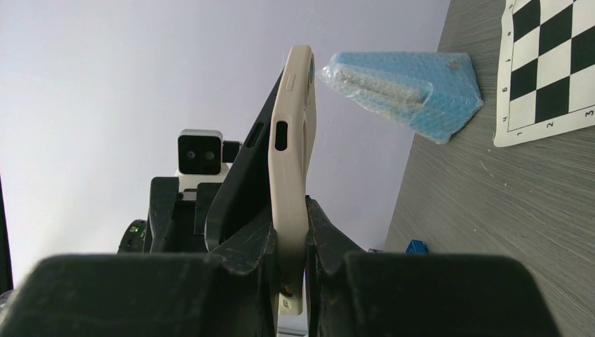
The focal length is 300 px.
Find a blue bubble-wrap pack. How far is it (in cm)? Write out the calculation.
Location: (416, 87)
Edges: (347, 96), (481, 99)
Span in the image = √((481 − 347)² + (99 − 96)²) = 134 px
Actual span ≈ 18.1 cm
Distance from the camera = focal length × actual span ÷ span in the image = 300 × 18.1 ÷ 134 = 40.5 cm
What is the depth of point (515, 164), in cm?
33.1
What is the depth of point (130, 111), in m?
0.68
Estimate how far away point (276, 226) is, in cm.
10.7
